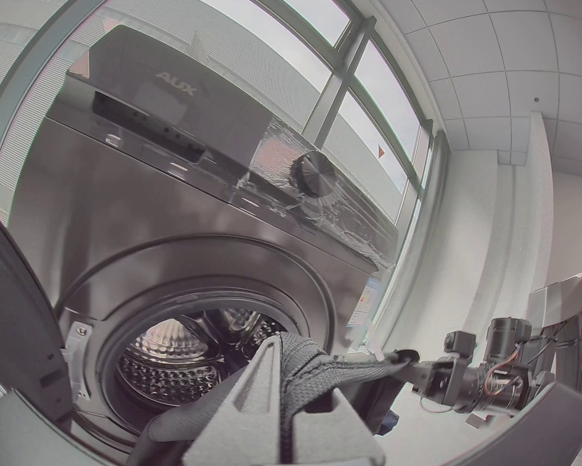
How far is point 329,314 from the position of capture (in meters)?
0.33

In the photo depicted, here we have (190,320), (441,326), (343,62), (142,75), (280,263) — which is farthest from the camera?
(441,326)

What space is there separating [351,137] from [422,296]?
185.9 cm

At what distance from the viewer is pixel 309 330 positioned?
317mm

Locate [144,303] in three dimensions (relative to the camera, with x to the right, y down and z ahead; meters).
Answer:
(-0.152, 0.074, 0.167)

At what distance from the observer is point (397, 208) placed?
1.99 metres

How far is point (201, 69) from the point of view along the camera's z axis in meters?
0.15

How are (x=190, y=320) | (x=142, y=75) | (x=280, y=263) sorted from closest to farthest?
1. (x=142, y=75)
2. (x=280, y=263)
3. (x=190, y=320)

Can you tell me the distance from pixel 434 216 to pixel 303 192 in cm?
249.4

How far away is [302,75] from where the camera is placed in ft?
3.51

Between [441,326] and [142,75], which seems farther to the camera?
[441,326]

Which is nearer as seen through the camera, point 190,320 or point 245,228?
point 245,228

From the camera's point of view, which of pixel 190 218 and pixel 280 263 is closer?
pixel 190 218

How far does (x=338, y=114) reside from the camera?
121.0cm

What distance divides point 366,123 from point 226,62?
1119mm

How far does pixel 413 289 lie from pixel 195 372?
2.32 meters

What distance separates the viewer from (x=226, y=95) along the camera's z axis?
17.0 centimetres

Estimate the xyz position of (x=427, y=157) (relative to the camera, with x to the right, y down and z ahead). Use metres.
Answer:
(1.729, -0.952, 2.106)

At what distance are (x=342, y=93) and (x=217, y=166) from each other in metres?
1.32

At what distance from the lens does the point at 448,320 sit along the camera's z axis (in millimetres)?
1669

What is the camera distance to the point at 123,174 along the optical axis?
134mm

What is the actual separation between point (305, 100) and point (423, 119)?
190.0cm

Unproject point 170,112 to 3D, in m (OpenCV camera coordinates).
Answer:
(-0.106, -0.108, 0.139)
